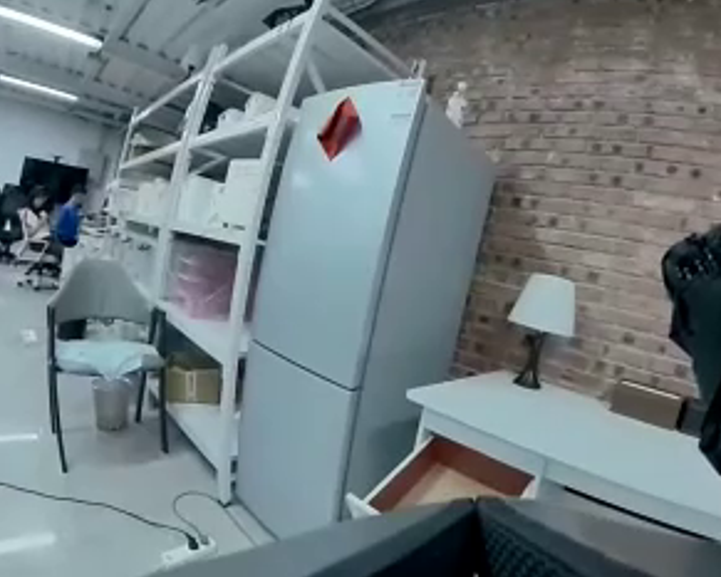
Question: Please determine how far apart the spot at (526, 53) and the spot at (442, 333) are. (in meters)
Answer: 1.27 meters

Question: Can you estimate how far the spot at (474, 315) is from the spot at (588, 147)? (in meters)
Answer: 0.78 meters

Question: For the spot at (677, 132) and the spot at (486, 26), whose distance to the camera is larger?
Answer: the spot at (486, 26)

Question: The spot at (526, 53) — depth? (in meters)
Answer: 1.38 meters

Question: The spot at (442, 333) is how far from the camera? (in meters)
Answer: 1.28 meters

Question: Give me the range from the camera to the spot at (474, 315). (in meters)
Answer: 1.41 meters

